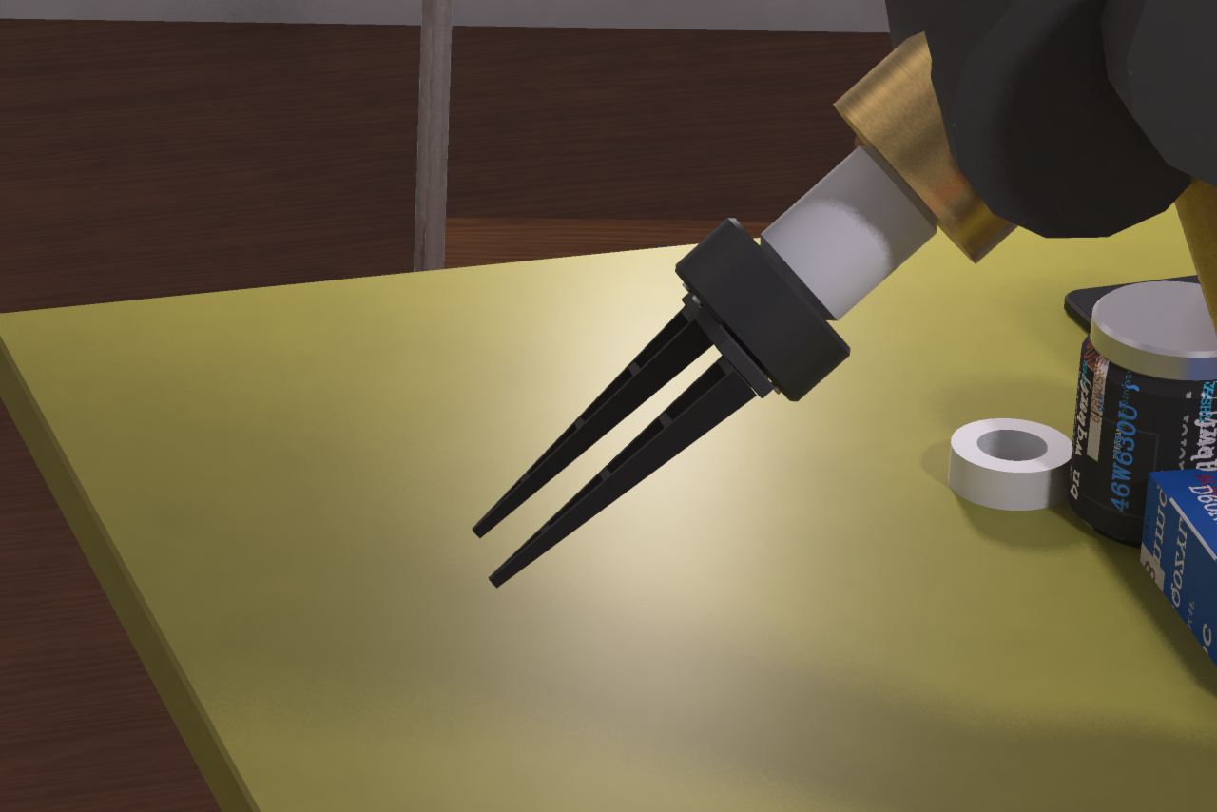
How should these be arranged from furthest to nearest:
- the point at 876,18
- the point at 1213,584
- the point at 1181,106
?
the point at 876,18
the point at 1213,584
the point at 1181,106

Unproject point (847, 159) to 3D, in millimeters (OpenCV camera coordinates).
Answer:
(84, -87, 1807)

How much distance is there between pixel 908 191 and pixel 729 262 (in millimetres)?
68

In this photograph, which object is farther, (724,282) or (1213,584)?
(1213,584)

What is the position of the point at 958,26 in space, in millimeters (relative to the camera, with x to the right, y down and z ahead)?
(120, -131, 1763)

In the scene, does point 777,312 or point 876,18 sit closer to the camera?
point 777,312

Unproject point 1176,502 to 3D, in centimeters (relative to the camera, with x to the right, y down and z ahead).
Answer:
(24.4, 4.1, 220.6)

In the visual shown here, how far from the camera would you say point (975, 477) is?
2.292 meters

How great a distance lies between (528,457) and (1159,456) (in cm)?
28.8

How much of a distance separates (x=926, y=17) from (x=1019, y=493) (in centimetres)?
52.7

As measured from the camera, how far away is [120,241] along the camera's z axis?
477.2 cm

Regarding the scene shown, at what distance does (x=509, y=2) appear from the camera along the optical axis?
17.374ft

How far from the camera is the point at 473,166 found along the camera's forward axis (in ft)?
16.304

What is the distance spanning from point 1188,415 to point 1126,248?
34.4 cm

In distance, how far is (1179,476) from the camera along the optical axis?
2229mm

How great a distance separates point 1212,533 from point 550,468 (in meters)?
0.424

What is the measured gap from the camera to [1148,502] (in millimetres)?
2236

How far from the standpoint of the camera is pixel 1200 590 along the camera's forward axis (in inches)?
85.79

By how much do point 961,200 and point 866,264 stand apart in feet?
0.141

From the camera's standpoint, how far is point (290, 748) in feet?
6.791

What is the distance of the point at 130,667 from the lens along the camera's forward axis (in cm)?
403.6

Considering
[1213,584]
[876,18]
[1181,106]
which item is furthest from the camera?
[876,18]

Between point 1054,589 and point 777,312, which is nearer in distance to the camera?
point 777,312
